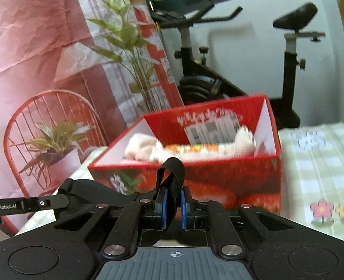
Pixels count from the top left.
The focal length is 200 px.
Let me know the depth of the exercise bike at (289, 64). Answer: 75.6 centimeters
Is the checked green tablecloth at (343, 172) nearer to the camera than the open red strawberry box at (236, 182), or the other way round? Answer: the open red strawberry box
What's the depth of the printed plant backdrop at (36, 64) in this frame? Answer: 55.8 centimeters
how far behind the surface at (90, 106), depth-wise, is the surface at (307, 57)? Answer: 14.2 centimeters
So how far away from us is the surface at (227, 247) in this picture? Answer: 5.3 centimeters
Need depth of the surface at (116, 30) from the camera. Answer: 79.4 centimeters
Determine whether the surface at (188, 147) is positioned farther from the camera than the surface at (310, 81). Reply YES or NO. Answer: NO
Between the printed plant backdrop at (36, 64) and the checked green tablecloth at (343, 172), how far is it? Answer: 91.7 centimeters
